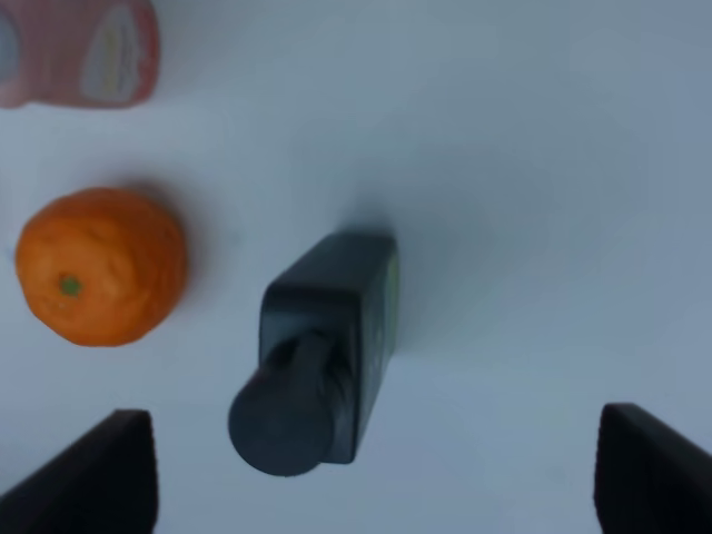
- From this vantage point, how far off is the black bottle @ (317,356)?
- approximately 197 mm
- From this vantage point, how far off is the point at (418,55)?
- approximately 289 mm
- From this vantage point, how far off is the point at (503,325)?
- approximately 312 mm
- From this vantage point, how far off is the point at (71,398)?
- approximately 370 mm
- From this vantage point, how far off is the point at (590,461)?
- approximately 321 mm
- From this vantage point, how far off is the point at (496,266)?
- approximately 305 mm
